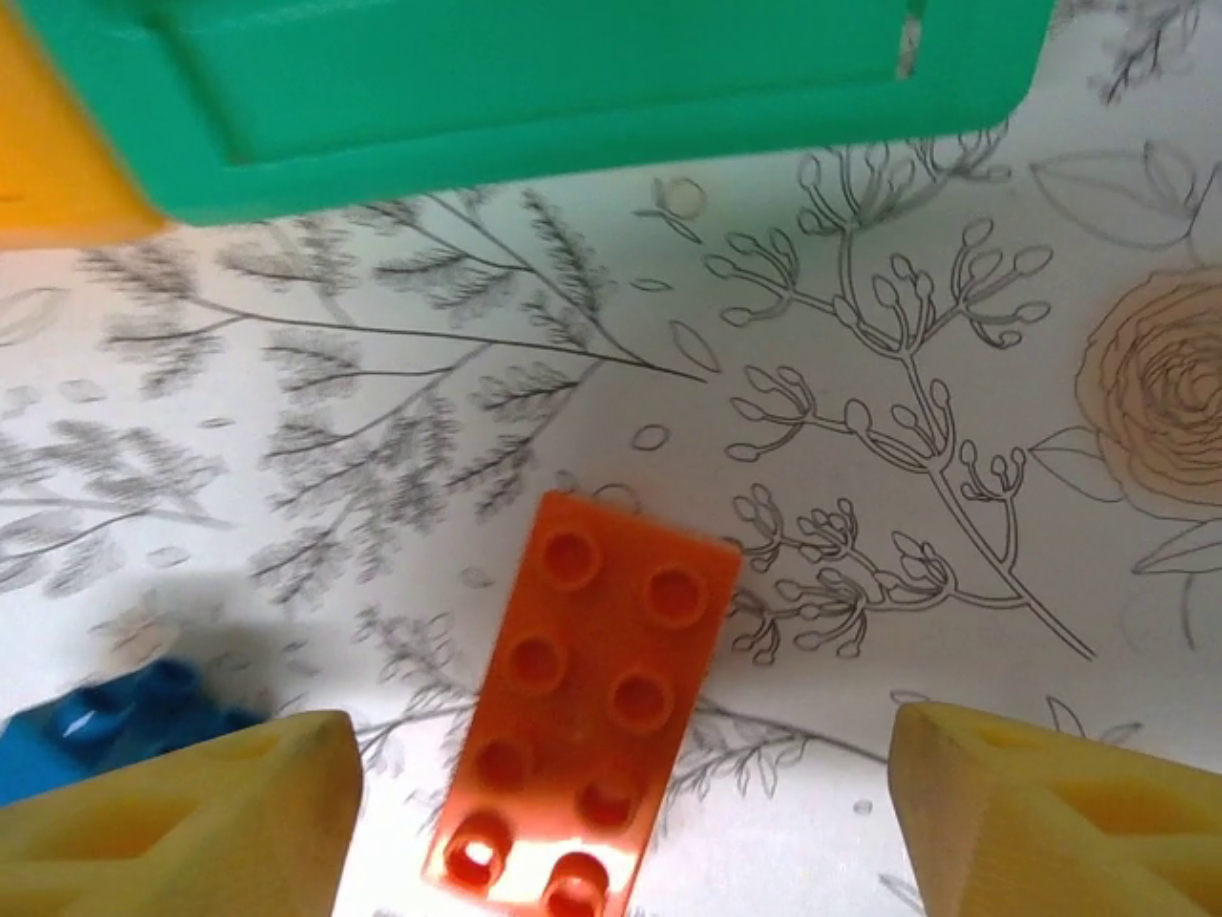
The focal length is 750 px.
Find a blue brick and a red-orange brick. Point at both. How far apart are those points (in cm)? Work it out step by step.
Blue brick: pixel (94, 736), depth ~ 11.4 cm
Red-orange brick: pixel (583, 705), depth ~ 11.2 cm
Gap across the image ~ 7.6 cm
Depth gap = 11.4 - 11.2 = 0.2 cm
Straight-line distance = sqrt(gap across the image**2 + depth gap**2) = sqrt(7.6**2 + 0.2**2) = 7.6 cm
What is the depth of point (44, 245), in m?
0.116
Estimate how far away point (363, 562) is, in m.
0.136
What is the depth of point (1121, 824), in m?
0.071
